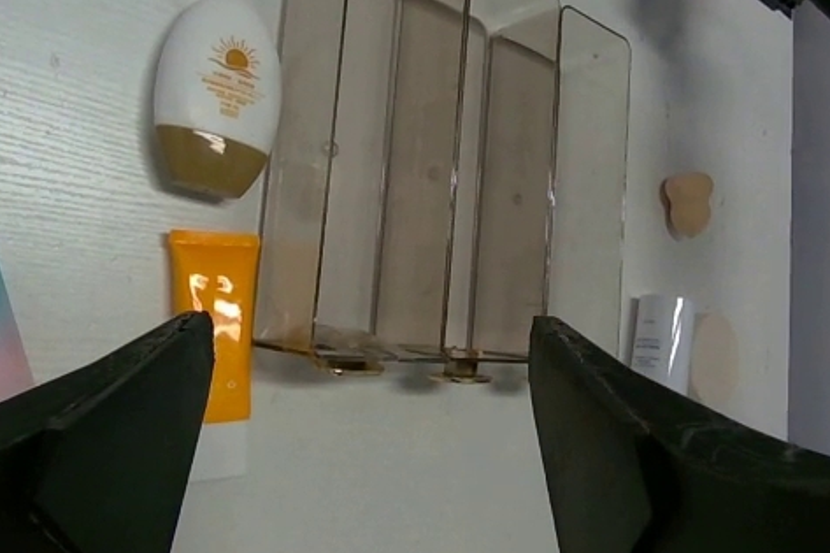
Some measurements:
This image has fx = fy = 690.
Along the line the hand is pointing, how far ahead of the fingertips does the orange tube lie? [mm]
Answer:
121 mm
From the tips of the fingers, how far forward along the approach axis is the white bottle @ (x=220, y=65)? [mm]
Answer:
187 mm
Is it a move to the right to line the TCP up with the white bottle @ (x=220, y=65)?
Answer:
no
Horizontal alignment with the orange tube requires moving which way, left or right?
Answer:
left
